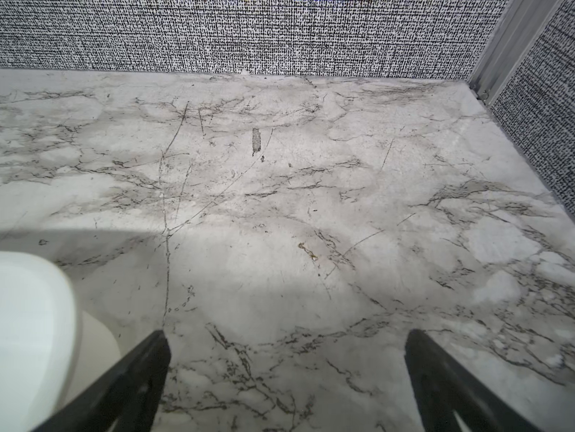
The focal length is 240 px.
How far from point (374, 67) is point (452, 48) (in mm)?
106

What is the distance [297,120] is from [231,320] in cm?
22.5

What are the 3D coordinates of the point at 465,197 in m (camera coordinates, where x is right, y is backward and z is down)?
(0.165, -0.223, -0.016)

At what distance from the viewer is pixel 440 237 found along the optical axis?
0.644 feet

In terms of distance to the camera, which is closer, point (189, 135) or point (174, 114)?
point (189, 135)

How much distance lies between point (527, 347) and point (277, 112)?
297 mm

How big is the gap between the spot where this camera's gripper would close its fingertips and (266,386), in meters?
0.063

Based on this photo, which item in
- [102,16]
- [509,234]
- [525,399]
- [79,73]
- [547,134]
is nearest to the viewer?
[525,399]

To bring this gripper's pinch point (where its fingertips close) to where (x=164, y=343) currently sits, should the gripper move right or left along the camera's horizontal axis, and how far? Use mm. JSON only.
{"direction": "left", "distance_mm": 45}

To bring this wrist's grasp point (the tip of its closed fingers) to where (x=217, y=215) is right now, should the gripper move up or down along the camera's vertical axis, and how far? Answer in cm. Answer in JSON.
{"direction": "up", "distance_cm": 4.9}

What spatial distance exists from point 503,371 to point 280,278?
144 mm

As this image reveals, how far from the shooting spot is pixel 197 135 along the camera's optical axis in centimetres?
27.4

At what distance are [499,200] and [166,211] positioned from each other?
11.86 inches

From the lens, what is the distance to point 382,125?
29.0 centimetres

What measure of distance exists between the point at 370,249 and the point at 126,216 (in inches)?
8.08

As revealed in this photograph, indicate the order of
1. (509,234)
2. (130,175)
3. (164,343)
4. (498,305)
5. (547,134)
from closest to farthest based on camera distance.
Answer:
(164,343)
(498,305)
(509,234)
(130,175)
(547,134)

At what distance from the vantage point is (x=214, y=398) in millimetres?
138

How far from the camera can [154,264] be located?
0.597ft

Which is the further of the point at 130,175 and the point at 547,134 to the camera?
the point at 547,134

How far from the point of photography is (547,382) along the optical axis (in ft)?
0.463

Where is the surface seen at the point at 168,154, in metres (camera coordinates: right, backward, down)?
(-0.125, -0.254, -0.061)

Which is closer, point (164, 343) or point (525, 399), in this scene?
point (164, 343)

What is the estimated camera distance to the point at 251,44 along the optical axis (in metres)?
0.334

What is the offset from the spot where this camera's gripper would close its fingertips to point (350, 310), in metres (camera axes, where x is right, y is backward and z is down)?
(0.042, -0.068, 0.010)

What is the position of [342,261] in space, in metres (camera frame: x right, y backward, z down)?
(0.042, -0.184, 0.032)

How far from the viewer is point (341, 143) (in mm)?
267

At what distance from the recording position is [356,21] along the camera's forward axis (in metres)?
0.316
